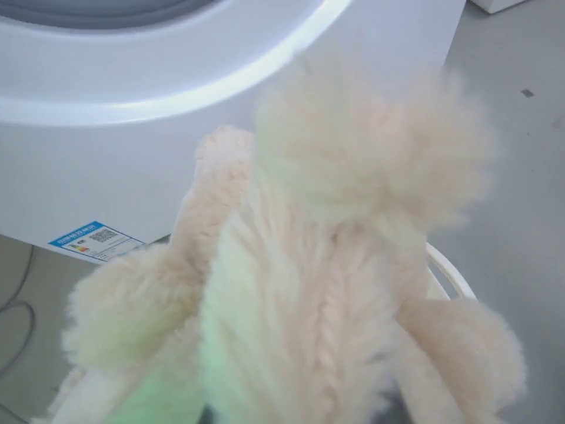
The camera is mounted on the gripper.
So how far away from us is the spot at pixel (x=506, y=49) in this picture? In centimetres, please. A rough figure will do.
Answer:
Its depth is about 55 cm.
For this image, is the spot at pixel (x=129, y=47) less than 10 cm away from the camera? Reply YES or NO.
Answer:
NO
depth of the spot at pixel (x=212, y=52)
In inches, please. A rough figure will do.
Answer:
Close to 11 in.
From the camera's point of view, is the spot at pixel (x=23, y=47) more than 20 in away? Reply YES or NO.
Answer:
NO
